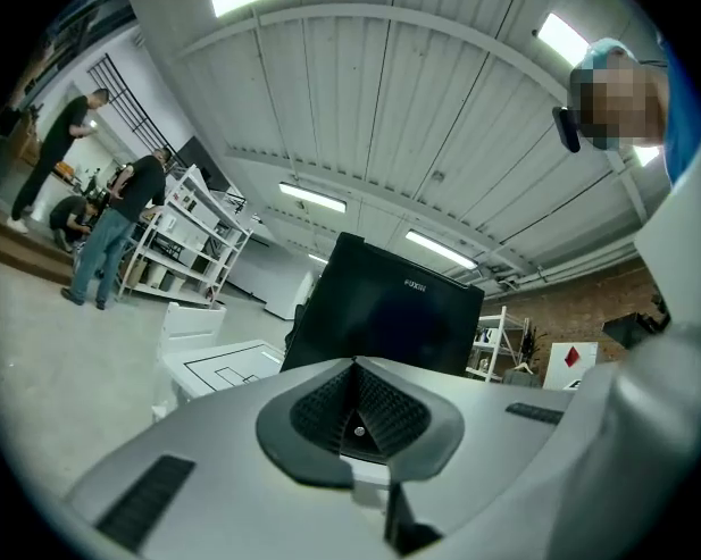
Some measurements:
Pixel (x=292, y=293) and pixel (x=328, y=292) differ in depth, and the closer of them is pixel (x=328, y=292).
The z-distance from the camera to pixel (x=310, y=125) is 1.6 meters.
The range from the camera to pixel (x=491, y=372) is 1.8 meters.
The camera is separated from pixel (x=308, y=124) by 1.6 meters.
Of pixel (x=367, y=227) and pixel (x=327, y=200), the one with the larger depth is pixel (x=367, y=227).
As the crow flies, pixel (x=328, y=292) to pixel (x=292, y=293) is 4.7 meters.
